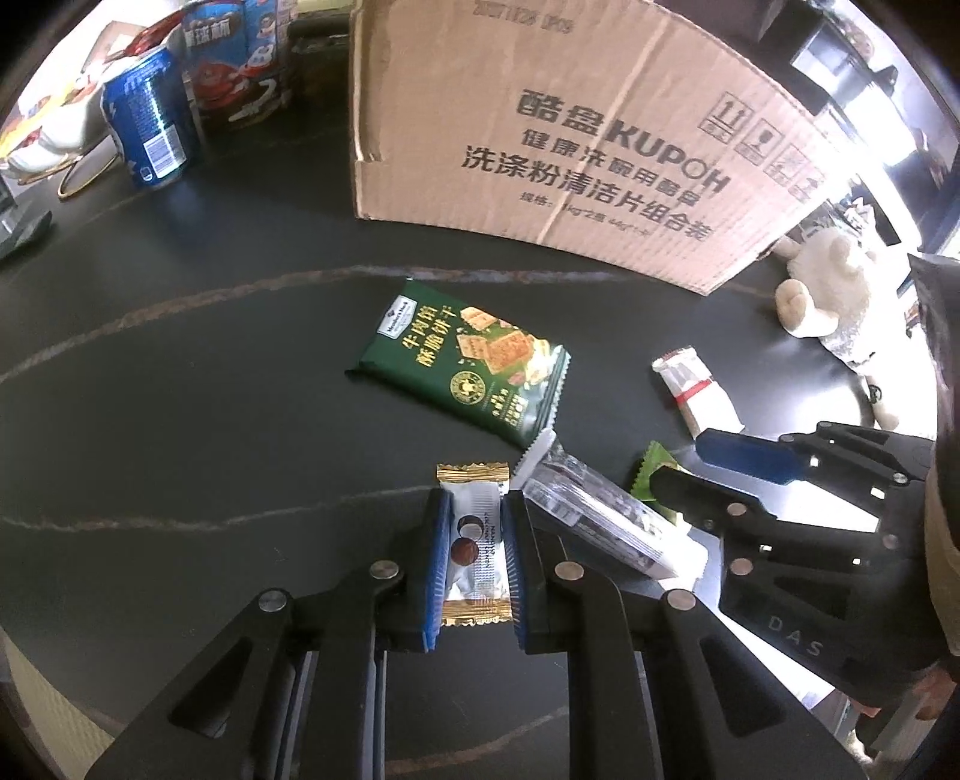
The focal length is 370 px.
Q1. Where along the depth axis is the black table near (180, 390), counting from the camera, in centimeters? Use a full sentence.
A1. The black table near (180, 390) is at a depth of 13.2 cm.

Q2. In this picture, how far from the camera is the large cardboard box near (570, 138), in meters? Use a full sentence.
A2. The large cardboard box near (570, 138) appears at a camera distance of 0.119 m.

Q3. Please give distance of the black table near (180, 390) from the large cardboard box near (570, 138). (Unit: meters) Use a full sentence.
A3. The black table near (180, 390) and the large cardboard box near (570, 138) sit about 0.206 m from each other.

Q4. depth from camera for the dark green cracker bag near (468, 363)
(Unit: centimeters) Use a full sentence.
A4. The dark green cracker bag near (468, 363) lies at roughly 15.2 cm from the camera.

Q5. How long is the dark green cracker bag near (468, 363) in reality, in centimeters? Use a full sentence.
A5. Along its longest axis, the dark green cracker bag near (468, 363) measures 8.5 cm.

